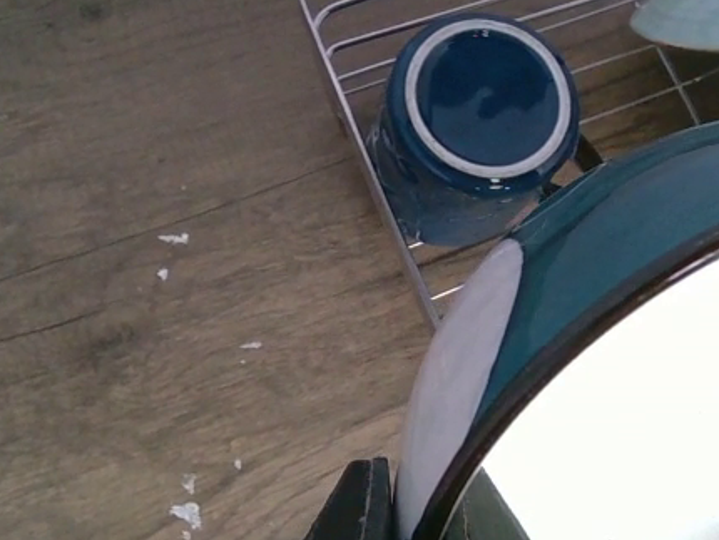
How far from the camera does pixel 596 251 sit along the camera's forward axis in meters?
0.077

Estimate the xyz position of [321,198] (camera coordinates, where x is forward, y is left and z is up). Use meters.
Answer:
(0.369, 0.020, 0.040)

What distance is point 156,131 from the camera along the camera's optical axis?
37.1 centimetres

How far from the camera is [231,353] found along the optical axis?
348 millimetres

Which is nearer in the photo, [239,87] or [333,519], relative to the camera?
[333,519]

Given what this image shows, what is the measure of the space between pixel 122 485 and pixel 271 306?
113 millimetres

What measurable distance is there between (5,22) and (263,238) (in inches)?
7.52

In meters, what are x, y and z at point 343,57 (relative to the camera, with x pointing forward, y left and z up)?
(0.387, 0.009, 0.126)

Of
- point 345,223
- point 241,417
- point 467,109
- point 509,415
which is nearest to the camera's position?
point 509,415

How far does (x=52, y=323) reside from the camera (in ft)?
1.133

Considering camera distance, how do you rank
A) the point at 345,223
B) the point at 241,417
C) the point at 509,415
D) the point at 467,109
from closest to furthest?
the point at 509,415, the point at 467,109, the point at 241,417, the point at 345,223

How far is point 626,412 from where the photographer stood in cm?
11.7

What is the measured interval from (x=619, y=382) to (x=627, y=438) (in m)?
0.013

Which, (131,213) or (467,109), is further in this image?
(131,213)

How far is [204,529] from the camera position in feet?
1.079

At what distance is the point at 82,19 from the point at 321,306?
0.215 meters

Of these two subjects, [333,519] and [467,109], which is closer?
[333,519]

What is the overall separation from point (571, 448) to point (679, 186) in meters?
0.058

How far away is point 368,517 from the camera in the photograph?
7.4cm

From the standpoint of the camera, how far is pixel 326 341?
0.352 m

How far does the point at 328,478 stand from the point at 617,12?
1.101 ft

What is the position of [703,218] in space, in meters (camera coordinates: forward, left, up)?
(0.069, -0.038, 0.006)

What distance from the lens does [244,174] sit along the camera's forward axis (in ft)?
1.209
